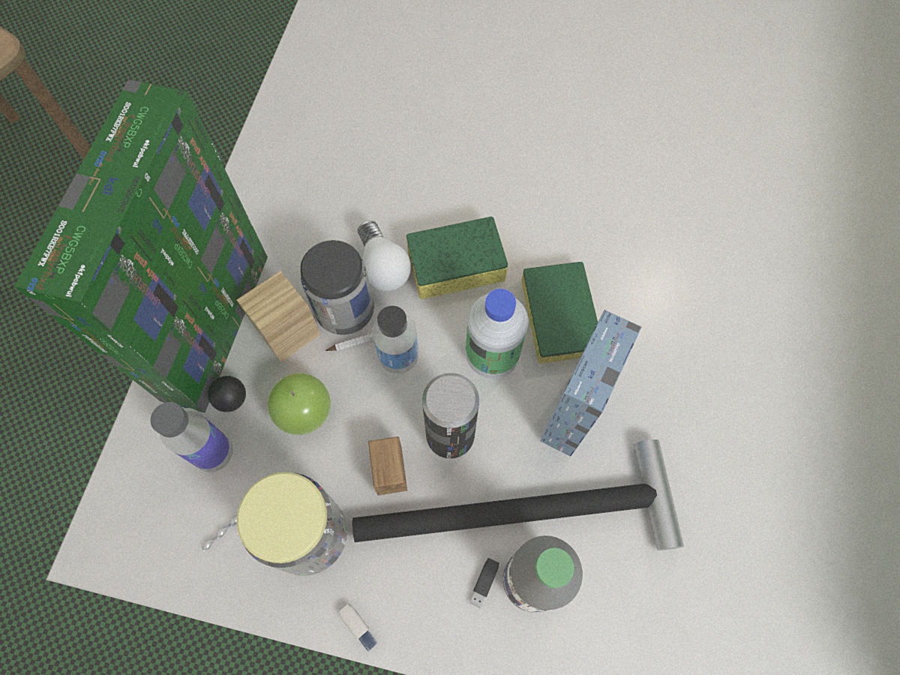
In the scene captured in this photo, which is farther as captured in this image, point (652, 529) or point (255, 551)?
point (652, 529)

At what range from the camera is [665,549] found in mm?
711

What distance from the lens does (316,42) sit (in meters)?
0.982

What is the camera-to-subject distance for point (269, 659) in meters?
1.314

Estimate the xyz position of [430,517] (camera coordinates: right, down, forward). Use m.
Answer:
(-0.019, 0.183, 0.707)

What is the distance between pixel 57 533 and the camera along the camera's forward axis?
4.599 ft

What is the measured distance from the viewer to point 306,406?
0.718 metres

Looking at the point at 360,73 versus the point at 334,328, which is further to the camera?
the point at 360,73

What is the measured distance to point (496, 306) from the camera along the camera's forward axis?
26.64 inches

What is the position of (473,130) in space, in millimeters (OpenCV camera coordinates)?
(31, -275, 924)

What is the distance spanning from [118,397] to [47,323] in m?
0.261

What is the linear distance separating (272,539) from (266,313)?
0.795ft

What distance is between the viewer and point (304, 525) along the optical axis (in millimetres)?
602

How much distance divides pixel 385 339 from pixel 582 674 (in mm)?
380

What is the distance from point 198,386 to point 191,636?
2.674ft

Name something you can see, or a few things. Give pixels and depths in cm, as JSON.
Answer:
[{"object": "plug", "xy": [357, 626], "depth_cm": 67.9}]

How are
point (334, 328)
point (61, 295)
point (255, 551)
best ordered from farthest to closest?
point (334, 328)
point (255, 551)
point (61, 295)

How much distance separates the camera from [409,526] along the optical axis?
704 millimetres
